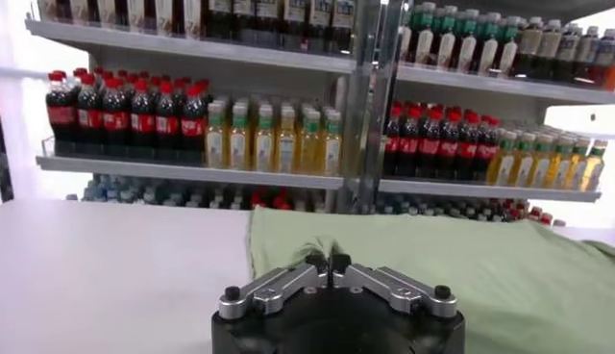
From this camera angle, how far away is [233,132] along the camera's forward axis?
960mm

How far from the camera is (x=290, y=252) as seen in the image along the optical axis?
0.413 metres

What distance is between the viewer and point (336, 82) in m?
1.281

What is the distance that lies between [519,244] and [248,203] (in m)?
0.834

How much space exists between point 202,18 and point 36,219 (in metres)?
0.699

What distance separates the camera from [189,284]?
1.093 ft

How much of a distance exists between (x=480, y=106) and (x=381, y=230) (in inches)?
46.73

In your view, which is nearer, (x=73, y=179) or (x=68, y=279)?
(x=68, y=279)

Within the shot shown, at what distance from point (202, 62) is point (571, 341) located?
4.087 feet

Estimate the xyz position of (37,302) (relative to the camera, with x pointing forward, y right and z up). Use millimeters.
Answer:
(283, -247, -111)

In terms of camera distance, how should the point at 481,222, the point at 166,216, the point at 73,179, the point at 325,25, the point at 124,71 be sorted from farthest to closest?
the point at 73,179 > the point at 124,71 > the point at 325,25 > the point at 481,222 > the point at 166,216

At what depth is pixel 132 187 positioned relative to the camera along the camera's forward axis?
1097mm

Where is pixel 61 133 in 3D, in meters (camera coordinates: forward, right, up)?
(0.900, -0.716, 0.135)

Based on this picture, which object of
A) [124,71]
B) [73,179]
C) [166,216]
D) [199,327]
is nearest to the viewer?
[199,327]

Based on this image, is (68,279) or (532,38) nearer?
(68,279)

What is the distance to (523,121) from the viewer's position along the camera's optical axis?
4.744ft

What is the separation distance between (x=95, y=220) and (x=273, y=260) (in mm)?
259

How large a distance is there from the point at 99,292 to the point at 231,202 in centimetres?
81.5

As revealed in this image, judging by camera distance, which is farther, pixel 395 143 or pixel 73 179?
pixel 73 179

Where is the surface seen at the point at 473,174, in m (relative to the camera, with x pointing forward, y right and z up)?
(1.121, 0.581, 0.020)

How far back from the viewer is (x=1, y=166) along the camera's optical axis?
800 millimetres

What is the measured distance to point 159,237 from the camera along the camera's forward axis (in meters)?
0.413

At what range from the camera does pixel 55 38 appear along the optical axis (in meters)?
0.849
